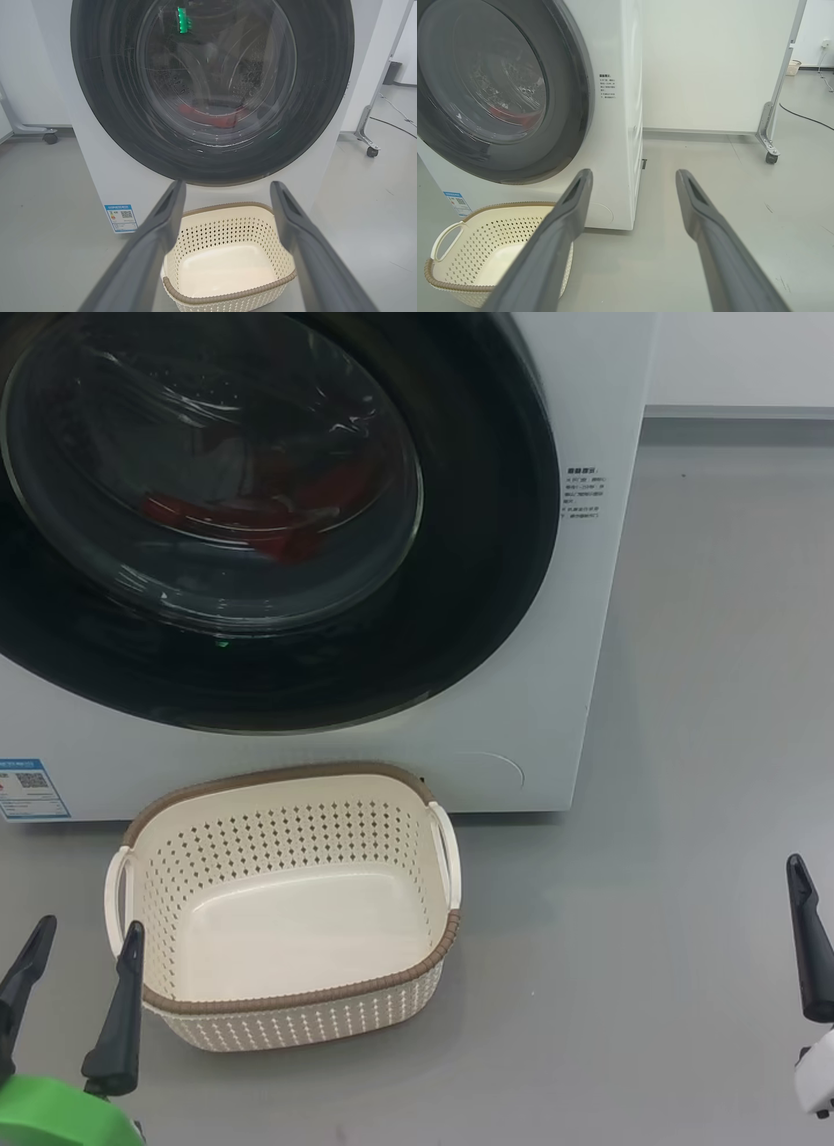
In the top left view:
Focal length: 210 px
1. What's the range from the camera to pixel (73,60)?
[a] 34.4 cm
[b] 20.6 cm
[a] 34.4 cm
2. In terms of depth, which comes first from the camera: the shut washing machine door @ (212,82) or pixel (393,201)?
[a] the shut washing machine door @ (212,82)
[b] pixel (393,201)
[a] the shut washing machine door @ (212,82)
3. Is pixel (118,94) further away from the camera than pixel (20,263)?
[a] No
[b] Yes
[a] No
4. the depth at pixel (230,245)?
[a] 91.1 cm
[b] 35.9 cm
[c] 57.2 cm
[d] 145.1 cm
[c] 57.2 cm
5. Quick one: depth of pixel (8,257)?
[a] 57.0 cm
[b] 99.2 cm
[a] 57.0 cm
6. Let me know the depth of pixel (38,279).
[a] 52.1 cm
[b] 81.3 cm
[a] 52.1 cm
